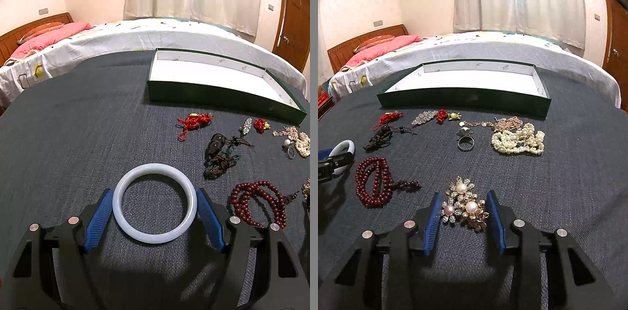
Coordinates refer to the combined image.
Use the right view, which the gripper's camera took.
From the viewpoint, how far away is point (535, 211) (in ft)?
0.39

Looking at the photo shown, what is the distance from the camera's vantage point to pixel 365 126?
0.743 ft

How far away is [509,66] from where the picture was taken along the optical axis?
328mm

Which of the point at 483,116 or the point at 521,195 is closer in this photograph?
the point at 521,195

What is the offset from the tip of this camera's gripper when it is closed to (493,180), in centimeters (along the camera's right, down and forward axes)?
(2.6, -1.6, 1.5)

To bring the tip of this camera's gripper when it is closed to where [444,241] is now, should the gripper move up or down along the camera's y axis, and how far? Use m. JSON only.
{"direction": "down", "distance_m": 0.032}

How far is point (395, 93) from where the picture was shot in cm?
23.1

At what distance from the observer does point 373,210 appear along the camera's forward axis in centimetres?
12.2

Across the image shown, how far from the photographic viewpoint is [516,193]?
0.13 meters

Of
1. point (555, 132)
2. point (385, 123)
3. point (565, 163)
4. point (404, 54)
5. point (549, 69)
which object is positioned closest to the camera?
point (565, 163)

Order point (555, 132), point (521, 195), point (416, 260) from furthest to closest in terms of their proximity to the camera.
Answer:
point (555, 132) → point (521, 195) → point (416, 260)

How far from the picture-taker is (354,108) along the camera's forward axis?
305mm

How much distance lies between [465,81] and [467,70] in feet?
0.28

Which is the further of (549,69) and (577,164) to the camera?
(549,69)

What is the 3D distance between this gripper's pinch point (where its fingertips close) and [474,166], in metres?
0.04

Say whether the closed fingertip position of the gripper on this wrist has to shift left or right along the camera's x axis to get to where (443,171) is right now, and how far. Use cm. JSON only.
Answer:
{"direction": "left", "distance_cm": 2.4}

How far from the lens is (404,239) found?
0.06m

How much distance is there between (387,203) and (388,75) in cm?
78.1

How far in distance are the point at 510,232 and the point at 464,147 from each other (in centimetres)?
11.8

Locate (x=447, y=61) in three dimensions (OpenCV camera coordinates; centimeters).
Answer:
(-7.0, -27.0, 35.6)

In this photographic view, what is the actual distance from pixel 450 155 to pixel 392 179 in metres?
0.07

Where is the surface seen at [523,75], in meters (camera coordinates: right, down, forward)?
(0.133, -0.208, 0.327)

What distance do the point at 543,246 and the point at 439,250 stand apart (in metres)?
0.08

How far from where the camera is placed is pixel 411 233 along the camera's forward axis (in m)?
0.07

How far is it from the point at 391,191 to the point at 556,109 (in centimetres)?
28.3

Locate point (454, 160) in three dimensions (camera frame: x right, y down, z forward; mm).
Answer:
(-21, 6, 161)

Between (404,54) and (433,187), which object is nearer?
(433,187)
